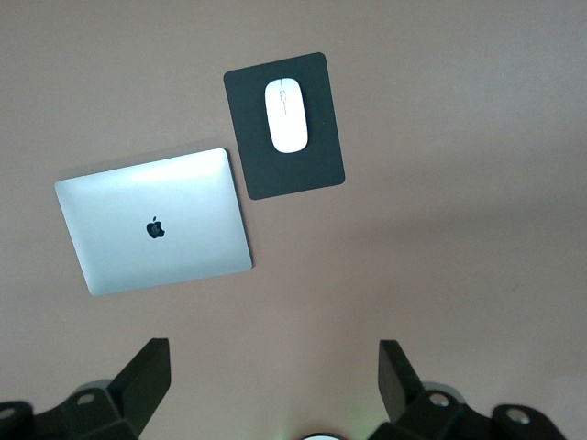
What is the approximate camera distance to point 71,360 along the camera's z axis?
680 millimetres

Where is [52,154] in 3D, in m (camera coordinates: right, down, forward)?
(-0.413, -0.118, 0.597)

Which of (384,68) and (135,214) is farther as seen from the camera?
(135,214)

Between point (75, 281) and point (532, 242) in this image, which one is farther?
point (75, 281)

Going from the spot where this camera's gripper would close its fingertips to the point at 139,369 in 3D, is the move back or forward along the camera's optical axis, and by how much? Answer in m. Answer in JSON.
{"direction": "back", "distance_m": 0.041}

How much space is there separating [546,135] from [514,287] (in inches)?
10.29

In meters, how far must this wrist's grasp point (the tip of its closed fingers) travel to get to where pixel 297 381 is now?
0.56

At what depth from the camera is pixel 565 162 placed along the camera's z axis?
22.59 inches

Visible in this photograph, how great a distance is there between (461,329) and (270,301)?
13.85 inches

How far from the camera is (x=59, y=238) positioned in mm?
628

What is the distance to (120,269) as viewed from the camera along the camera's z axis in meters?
0.63

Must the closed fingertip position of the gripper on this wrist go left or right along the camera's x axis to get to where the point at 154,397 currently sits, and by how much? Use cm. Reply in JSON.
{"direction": "left", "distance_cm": 4.4}

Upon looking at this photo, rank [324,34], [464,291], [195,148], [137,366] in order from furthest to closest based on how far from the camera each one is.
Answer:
[464,291]
[195,148]
[324,34]
[137,366]

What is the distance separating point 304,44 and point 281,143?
15.6cm

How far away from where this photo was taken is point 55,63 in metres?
0.57

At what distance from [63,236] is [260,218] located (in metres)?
0.35

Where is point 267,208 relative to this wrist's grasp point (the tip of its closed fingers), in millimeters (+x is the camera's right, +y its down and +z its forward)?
(-39, -88, 441)

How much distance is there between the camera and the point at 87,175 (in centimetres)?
59.6

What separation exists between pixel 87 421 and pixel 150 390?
0.04m

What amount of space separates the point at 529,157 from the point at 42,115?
0.80 m

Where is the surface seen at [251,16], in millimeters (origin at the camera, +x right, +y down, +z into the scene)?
(-69, -319, 543)

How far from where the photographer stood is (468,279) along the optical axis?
0.62 meters

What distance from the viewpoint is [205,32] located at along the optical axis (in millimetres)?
549

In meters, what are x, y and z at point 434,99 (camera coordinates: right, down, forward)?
(0.218, -0.197, 0.560)

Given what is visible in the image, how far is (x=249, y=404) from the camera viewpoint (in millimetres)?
689

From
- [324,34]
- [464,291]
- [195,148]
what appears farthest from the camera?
[464,291]

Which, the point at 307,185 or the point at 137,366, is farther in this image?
the point at 307,185
